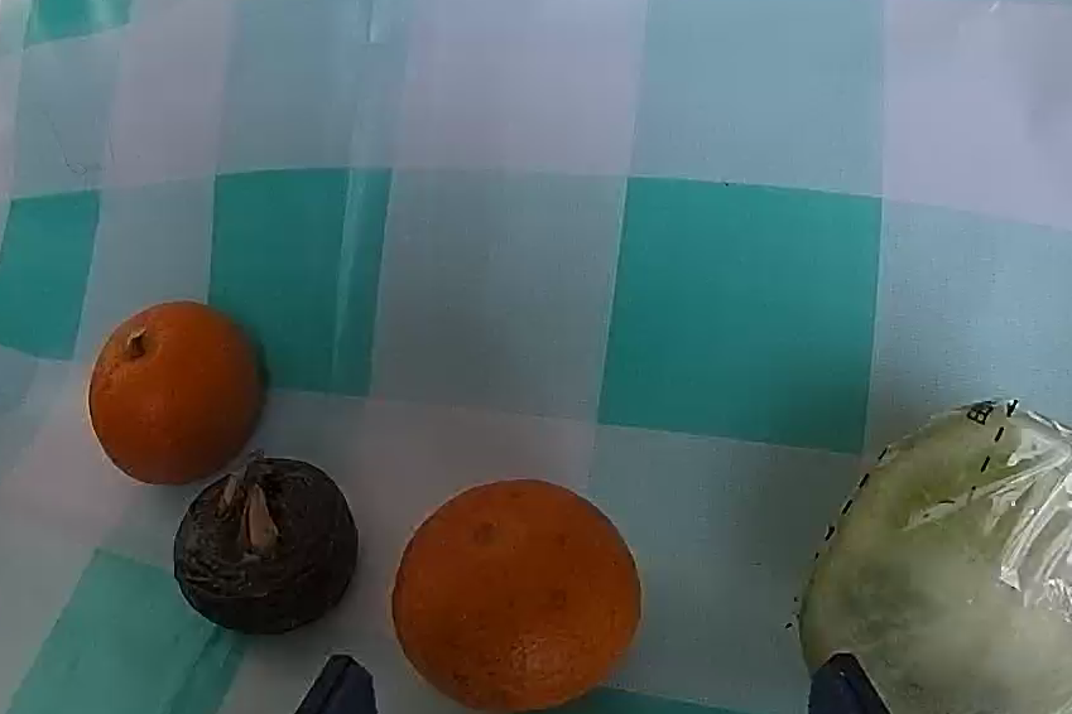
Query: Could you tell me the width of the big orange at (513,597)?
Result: From the image, the width of the big orange at (513,597) is estimated at 41 millimeters.
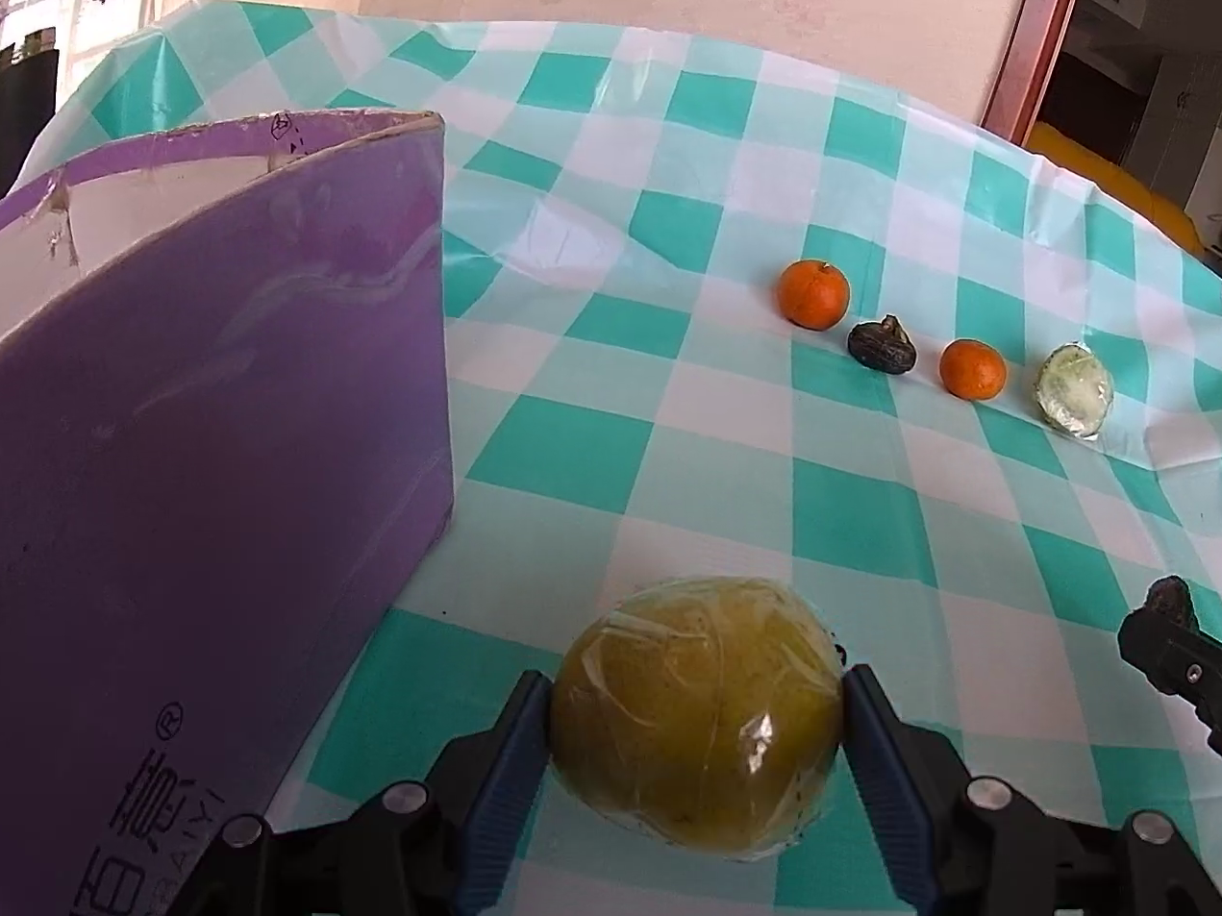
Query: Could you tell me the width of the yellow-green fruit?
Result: From the image, the width of the yellow-green fruit is estimated at 54 millimeters.
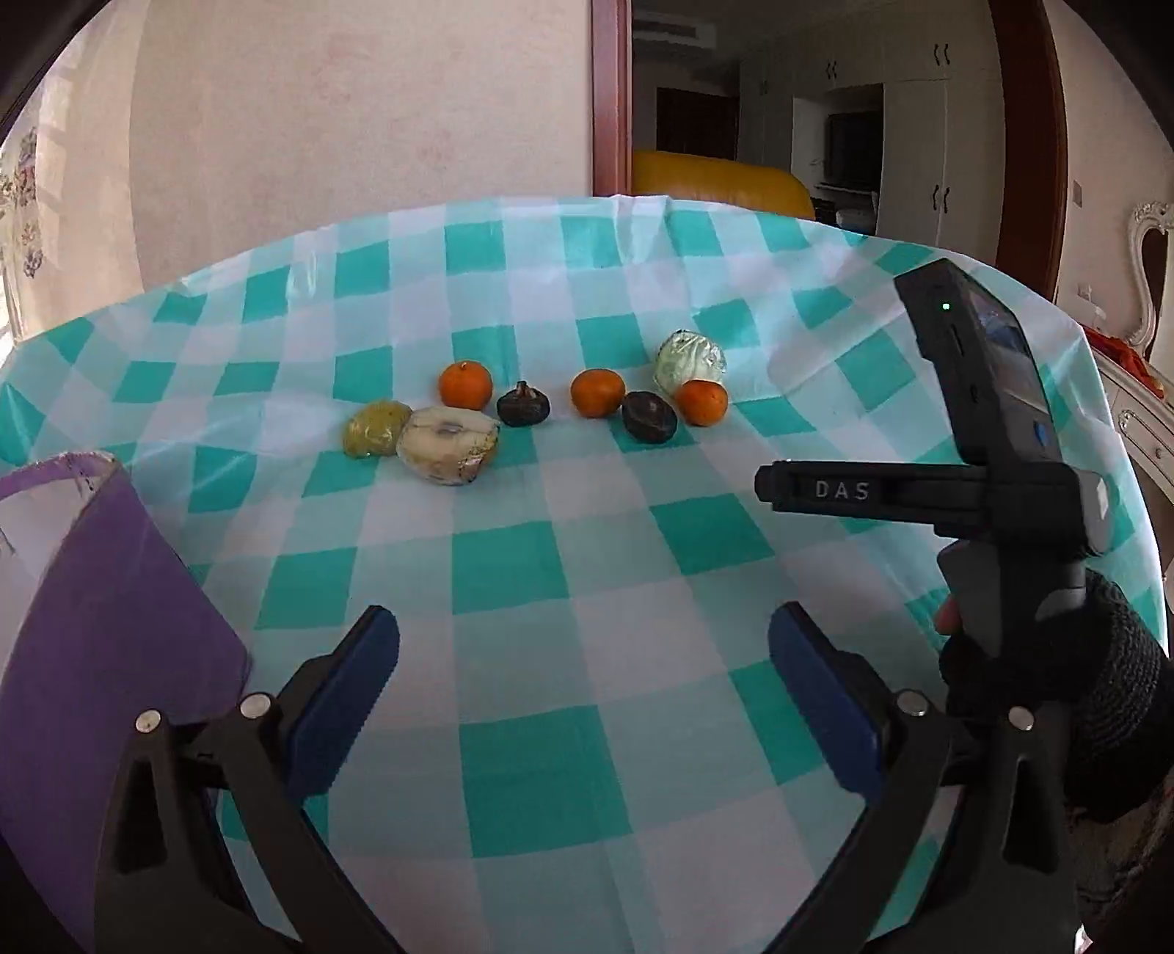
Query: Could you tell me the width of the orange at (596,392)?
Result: From the image, the width of the orange at (596,392) is estimated at 41 millimeters.
